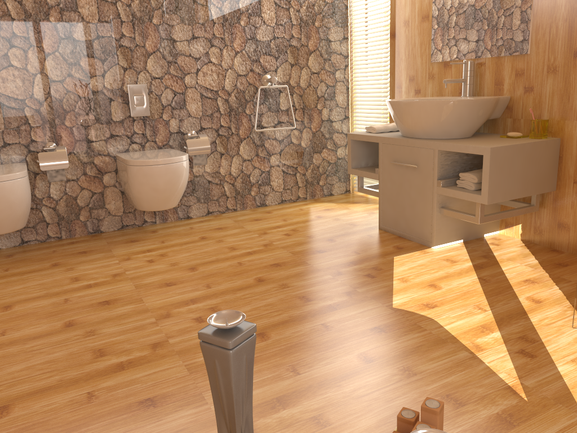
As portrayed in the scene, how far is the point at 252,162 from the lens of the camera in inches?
144

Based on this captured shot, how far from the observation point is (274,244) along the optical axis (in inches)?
114

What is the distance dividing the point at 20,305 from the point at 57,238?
1026 mm

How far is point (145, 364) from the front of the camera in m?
1.67

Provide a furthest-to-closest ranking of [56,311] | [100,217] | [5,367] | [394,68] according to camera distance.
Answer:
1. [394,68]
2. [100,217]
3. [56,311]
4. [5,367]

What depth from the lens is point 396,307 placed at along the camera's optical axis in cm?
200

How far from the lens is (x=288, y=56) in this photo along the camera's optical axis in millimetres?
3628

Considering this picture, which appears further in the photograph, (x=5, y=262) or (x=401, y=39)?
(x=401, y=39)

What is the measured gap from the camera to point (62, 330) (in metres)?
1.94

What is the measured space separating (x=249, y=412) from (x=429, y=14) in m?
2.88

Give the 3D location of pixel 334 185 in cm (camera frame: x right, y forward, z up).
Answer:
(37, 404, 25)

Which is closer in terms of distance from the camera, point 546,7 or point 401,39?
point 546,7

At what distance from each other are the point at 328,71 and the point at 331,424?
2985 millimetres

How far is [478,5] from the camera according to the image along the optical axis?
2.78 m

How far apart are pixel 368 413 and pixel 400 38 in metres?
2.71

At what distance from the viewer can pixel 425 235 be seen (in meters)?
2.73

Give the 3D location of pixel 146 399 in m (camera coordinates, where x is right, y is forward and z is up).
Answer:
(-0.42, 1.48, -0.54)

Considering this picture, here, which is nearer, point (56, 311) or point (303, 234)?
point (56, 311)

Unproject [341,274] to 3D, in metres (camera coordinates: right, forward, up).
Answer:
(0.25, 2.37, -0.28)

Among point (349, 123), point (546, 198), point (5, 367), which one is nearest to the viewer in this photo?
point (5, 367)

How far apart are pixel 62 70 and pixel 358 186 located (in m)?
1.94

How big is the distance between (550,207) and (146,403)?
7.16 ft

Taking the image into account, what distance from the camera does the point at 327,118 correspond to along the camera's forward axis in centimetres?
388
